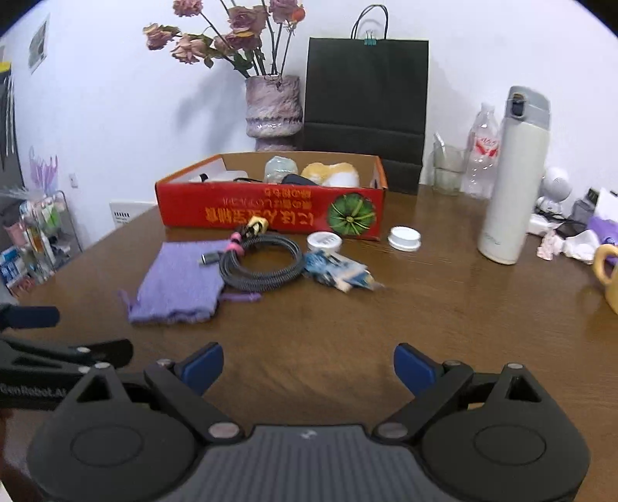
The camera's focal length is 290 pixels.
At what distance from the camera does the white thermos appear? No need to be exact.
10 in

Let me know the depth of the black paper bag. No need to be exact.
19 in

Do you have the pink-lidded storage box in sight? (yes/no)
no

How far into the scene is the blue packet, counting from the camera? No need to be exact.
11 in

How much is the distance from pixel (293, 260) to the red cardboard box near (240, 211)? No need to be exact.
4 in

